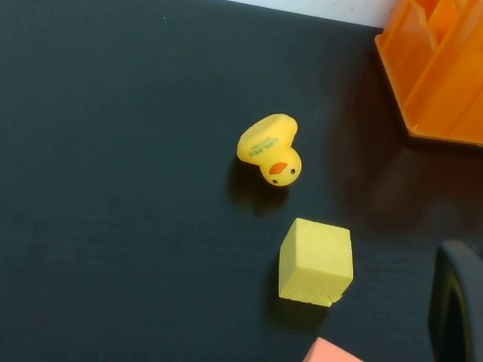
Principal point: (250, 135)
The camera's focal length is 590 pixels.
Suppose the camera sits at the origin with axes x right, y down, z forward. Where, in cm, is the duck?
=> (1.0, 0.8, 42.2)
